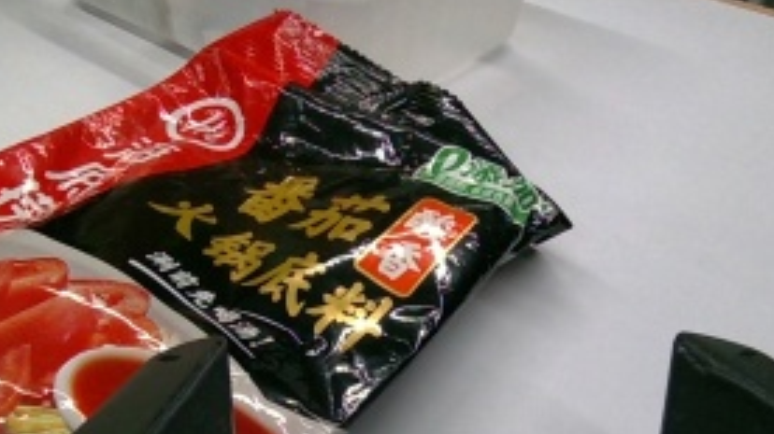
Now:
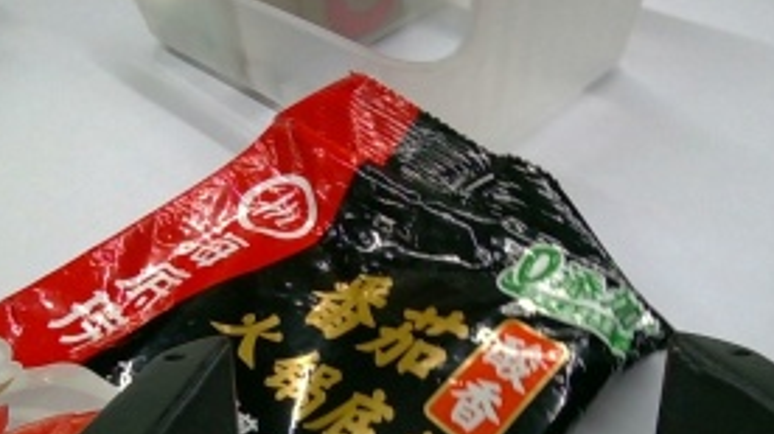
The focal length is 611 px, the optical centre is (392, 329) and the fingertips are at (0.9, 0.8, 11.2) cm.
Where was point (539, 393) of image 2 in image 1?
[455, 246]
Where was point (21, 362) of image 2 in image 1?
out of view
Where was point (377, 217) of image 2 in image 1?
[303, 126]
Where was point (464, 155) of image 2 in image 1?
[380, 82]
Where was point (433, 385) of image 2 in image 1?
[361, 246]
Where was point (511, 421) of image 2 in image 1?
[431, 269]
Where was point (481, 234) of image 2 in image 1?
[399, 140]
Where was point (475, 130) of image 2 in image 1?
[389, 65]
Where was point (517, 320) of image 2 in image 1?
[433, 198]
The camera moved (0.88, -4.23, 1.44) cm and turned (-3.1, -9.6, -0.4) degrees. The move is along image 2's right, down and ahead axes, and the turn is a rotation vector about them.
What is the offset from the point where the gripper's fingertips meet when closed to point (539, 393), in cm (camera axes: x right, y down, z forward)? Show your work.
In image 1: (455, 246)
Lens distortion: small
Without the rotation = (455, 246) rotated by (3.1, 9.6, 0.4) degrees = (563, 210)
Shift in y = 210 − 393 = -183 px
Pixels from centre = 210 − 329 = -119 px
Depth = (focal length × move down − pixels from centre × move ahead) ÷ shift = (611 × (-4.23) − (-119) × 1.44) ÷ (-183) = (-2584.53 − (-171.36)) ÷ (-183) = -2413.17 ÷ (-183) = 13.2 cm
Right of the camera = (x − centre x) × depth ÷ focal length = (539 − 392) × 13.2 ÷ 611 = 3.2 cm
Down from the camera = (y − centre y) × depth ÷ focal length = (393 − 329) × 13.2 ÷ 611 = 1.4 cm
Offset = (right, down, depth) − fingertips = (3.2, 1.4, 13.2) − (0.9, 0.8, 11.2) = (2.3, 0.6, 2.0) cm
Would the fingertips close on that exact spot? no
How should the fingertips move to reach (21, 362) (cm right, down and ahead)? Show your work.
In image 1: out of view, so can't triangulate
Depth ≈ 15.7 cm
Right of the camera = (x − centre x) × depth ÷ focal length = (21 − 392) × 15.7 ÷ 611 = -9.5 cm
Down from the camera = (y − centre y) × depth ÷ focal length = (362 − 329) × 15.7 ÷ 611 = 0.8 cm
Offset = (right, down, depth) − fingertips = (-9.5, 0.8, 15.7) − (0.9, 0.8, 11.2) = (-10.4, 0.0, 4.5) cm
Would the fingertips close on that exact spot? no
